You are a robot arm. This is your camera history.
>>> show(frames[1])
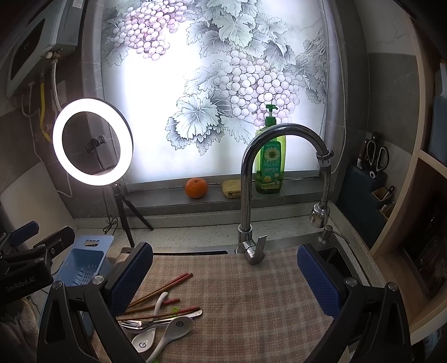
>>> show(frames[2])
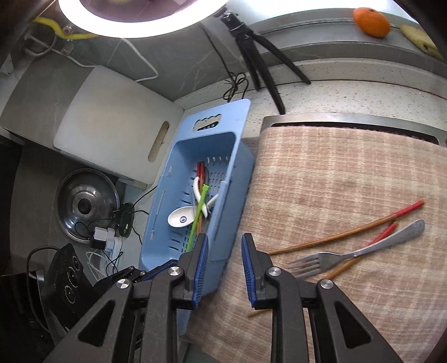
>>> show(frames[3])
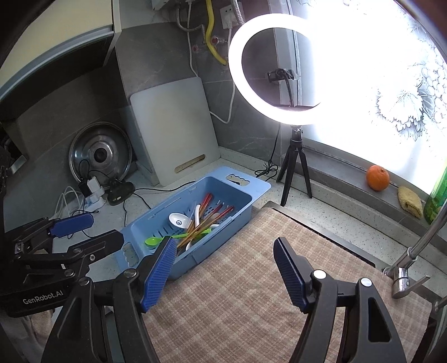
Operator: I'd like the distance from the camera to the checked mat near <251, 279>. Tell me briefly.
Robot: Roughly 28 centimeters from the viewpoint.
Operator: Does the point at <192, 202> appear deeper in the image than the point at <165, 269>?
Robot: Yes
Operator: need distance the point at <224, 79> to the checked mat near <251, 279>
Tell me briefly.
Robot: About 57 centimeters.
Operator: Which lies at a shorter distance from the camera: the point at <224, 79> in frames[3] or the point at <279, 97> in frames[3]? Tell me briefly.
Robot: That would be the point at <279, 97> in frames[3].
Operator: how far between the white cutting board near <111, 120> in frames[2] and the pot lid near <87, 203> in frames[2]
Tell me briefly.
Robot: Just about 35 centimeters.
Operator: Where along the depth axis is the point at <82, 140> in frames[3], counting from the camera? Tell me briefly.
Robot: Around 51 centimeters.
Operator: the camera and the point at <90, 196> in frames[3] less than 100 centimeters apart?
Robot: Yes
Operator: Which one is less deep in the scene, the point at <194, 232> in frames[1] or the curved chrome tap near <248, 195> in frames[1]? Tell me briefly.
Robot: The curved chrome tap near <248, 195> in frames[1] is closer.
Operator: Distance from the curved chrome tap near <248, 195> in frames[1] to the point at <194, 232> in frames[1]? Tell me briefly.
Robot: Around 28 centimeters, point to point.
